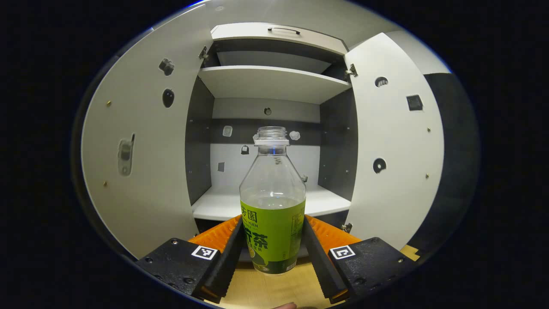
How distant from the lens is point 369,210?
266mm

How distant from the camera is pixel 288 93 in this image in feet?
1.601

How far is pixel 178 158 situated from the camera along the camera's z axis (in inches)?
9.27

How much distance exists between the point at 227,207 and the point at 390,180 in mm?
425

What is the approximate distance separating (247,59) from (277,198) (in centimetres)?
60.0

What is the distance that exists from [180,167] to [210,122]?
1.078 ft

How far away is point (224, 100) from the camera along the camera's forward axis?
52.5 cm

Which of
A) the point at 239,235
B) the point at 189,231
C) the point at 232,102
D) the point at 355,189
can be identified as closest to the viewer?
the point at 239,235

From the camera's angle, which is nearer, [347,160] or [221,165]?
[347,160]

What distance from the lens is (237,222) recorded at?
12.0 cm

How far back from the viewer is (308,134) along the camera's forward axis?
59.0 centimetres

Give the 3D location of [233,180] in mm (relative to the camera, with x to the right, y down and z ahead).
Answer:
(-164, 109, 544)

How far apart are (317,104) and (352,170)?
40.1cm

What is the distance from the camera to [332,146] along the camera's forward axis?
50.4 cm

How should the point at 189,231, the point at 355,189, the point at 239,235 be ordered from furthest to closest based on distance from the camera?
the point at 355,189
the point at 189,231
the point at 239,235

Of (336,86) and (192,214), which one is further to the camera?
(336,86)

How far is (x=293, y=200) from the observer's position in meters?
0.102

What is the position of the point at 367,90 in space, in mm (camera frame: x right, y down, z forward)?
(258, -209, 268)

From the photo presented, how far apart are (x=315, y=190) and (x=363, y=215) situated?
0.830ft

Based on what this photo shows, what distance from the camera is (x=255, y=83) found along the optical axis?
0.402 metres

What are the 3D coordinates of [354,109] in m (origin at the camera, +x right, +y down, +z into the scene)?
(0.251, -0.169, 0.348)

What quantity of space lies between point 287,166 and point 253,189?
0.035 meters

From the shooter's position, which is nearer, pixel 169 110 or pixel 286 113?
pixel 169 110
